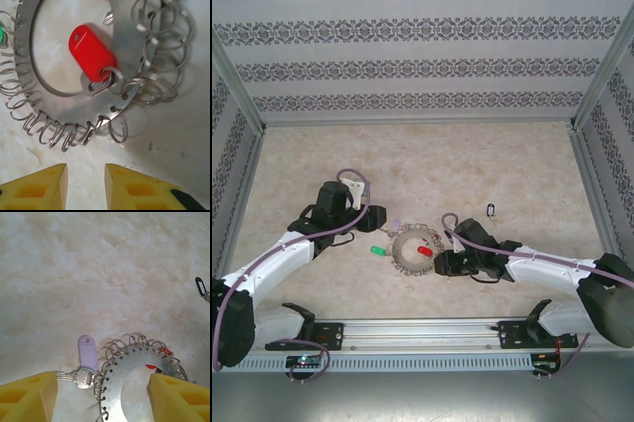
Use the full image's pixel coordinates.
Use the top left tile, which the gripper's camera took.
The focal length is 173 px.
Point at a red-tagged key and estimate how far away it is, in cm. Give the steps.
Pixel: (90, 52)
Endpoints: (79, 64), (103, 43)
Apparent size = √((103 − 79)² + (64 − 43)²) = 32 px
True size ≈ 2.1 cm
Depth = focal length × true size ÷ apparent size = 173 × 2.1 ÷ 32 = 11.4 cm
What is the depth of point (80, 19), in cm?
12.6
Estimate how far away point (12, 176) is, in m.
0.201
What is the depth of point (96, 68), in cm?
10.8
